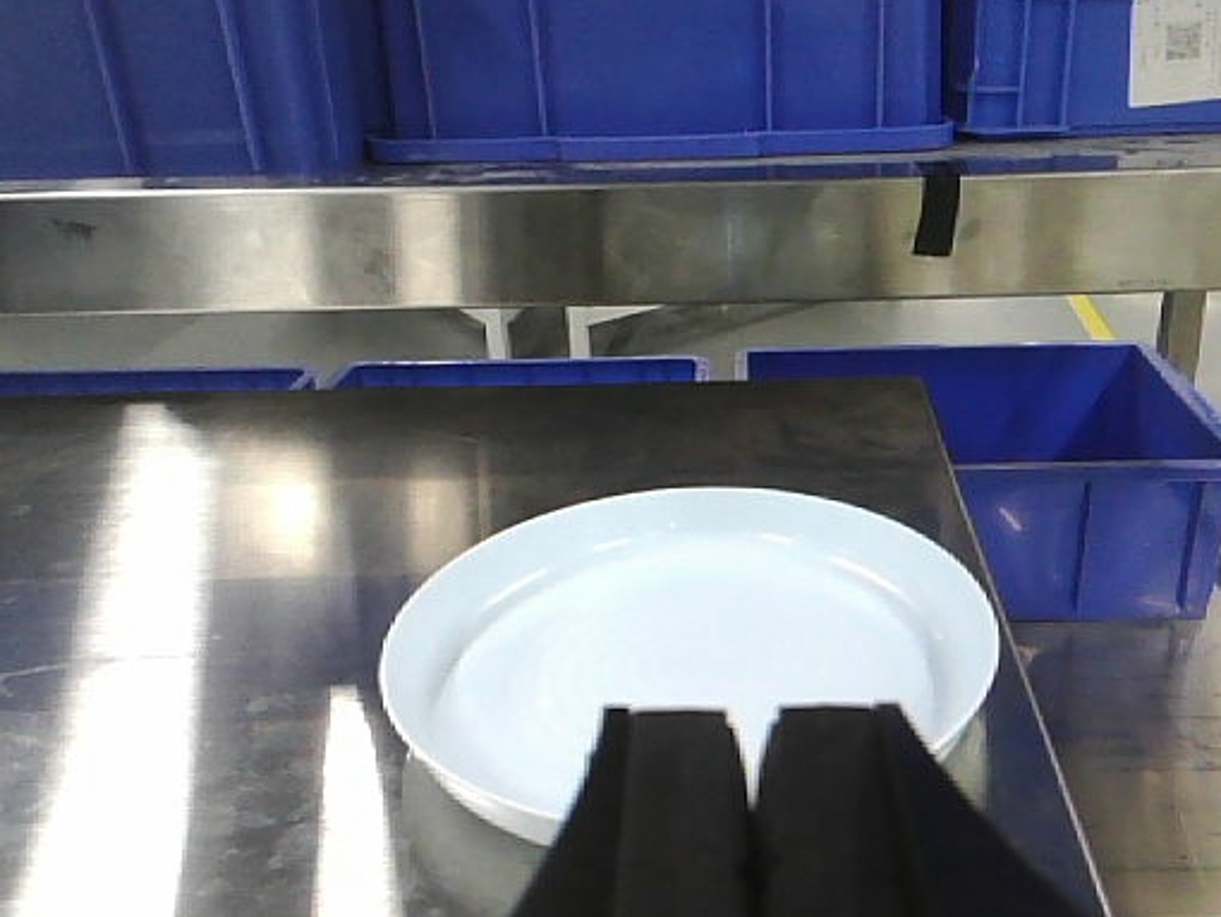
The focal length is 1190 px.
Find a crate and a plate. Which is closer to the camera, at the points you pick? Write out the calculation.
Crate: at (1078, 535), depth: about 103.0 cm
Plate: at (750, 602), depth: about 40.8 cm
Compare the depths: 40.8 < 103.0
Closer: plate
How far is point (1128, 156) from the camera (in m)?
0.59
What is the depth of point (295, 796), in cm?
33.6
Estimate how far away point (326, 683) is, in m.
0.39
